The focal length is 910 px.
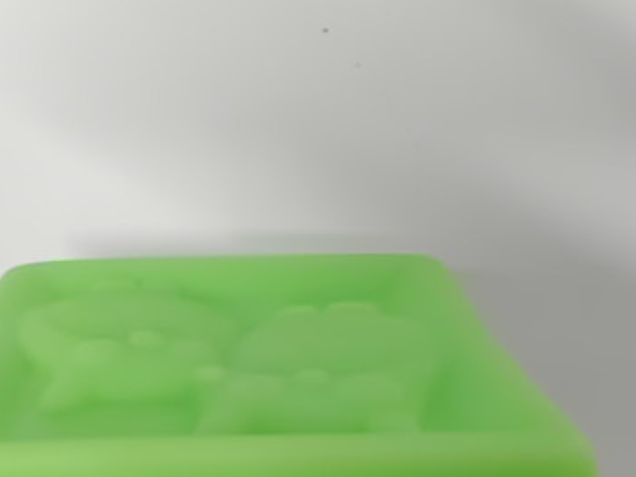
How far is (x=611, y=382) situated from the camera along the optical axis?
142mm

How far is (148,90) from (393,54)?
34 millimetres

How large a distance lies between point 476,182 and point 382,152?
0.047ft

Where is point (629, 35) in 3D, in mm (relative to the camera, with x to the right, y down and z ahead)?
(42, -27, 129)

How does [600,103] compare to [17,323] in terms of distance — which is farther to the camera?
[600,103]

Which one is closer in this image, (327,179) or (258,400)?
(258,400)

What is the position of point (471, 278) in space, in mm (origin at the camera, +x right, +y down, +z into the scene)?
(22, 6, 136)

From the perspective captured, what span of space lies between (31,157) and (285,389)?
64 millimetres

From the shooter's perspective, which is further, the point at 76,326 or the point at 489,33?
the point at 489,33

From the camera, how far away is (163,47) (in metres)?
0.124

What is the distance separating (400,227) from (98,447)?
7.3 centimetres

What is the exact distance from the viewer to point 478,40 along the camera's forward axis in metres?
0.128

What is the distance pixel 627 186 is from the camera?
0.442 ft

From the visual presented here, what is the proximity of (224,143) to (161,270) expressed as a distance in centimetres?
3.0

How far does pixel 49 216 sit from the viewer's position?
0.422 ft

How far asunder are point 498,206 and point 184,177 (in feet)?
0.148

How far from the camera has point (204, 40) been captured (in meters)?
0.124

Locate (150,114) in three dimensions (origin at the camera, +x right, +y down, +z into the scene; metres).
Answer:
(-0.023, -0.017, 0.126)

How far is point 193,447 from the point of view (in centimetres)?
6.9

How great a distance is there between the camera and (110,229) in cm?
13.0

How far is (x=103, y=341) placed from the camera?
0.086m
